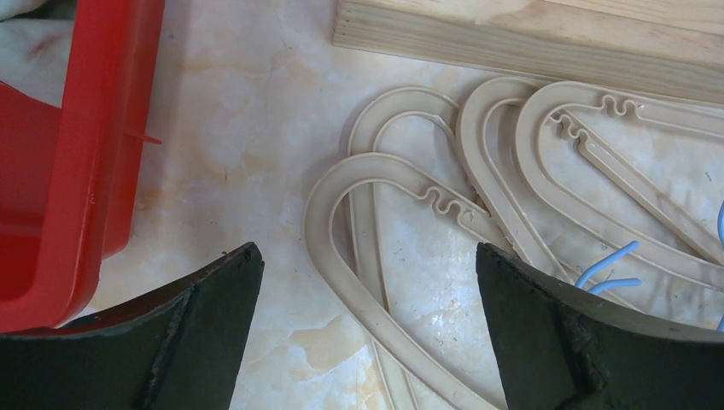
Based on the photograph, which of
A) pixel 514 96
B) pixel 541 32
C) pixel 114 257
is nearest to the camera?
pixel 541 32

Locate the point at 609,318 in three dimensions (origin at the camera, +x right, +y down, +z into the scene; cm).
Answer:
(4.9, 2.3, 7.5)

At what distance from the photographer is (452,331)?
22.3 cm

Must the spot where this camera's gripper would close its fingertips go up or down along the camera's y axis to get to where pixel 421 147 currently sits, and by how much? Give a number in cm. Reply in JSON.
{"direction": "up", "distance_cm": 5.3}

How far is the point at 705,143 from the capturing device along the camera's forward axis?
24.8 centimetres

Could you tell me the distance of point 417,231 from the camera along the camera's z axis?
217 millimetres

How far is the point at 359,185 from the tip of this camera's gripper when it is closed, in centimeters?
6.6

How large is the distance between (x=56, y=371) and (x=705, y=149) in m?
0.34

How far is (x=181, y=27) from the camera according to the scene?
0.19 metres

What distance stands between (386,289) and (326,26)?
0.495ft

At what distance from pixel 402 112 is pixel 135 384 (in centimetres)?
17.7

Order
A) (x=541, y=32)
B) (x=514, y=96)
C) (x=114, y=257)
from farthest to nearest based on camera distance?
1. (x=514, y=96)
2. (x=114, y=257)
3. (x=541, y=32)

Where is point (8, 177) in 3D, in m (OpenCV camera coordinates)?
(-0.177, -0.014, 0.180)

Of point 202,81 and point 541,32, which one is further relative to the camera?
point 202,81

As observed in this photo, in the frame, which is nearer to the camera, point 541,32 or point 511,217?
point 541,32

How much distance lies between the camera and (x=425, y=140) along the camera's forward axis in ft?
0.71

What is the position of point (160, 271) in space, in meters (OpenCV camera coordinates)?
(-0.110, 0.035, 0.194)

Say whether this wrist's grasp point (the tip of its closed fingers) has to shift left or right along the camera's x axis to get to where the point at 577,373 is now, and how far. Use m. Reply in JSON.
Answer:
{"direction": "right", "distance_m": 0.044}

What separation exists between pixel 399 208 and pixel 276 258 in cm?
7.5

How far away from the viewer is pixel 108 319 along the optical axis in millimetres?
75

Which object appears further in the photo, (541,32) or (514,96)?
(514,96)

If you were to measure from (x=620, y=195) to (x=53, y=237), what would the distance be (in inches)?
11.50

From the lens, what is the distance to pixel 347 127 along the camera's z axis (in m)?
0.21

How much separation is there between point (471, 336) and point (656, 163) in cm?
16.8

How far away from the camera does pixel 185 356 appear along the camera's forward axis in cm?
8.9

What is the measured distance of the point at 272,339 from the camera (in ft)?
0.67

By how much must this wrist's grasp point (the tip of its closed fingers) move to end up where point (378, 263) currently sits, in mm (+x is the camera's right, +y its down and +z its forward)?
(6, 14, 64)
